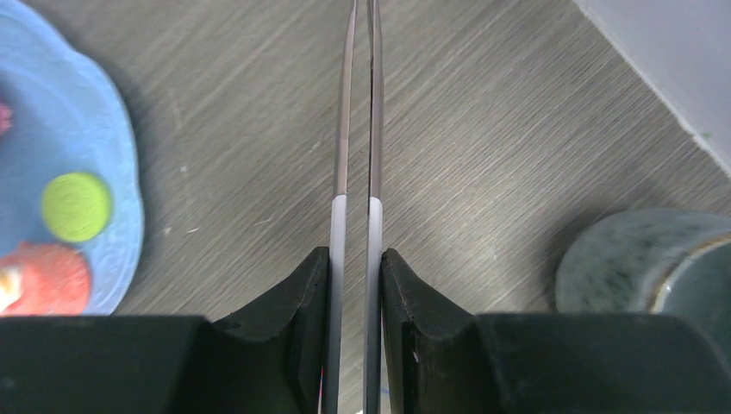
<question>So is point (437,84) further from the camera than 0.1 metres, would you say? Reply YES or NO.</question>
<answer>YES</answer>
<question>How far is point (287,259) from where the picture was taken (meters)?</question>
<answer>0.24</answer>
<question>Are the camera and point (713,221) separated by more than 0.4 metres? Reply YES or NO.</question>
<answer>NO</answer>
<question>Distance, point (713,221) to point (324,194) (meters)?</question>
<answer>0.19</answer>
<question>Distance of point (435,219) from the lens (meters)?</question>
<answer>0.24</answer>
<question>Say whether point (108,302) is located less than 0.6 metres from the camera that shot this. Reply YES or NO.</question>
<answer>YES</answer>
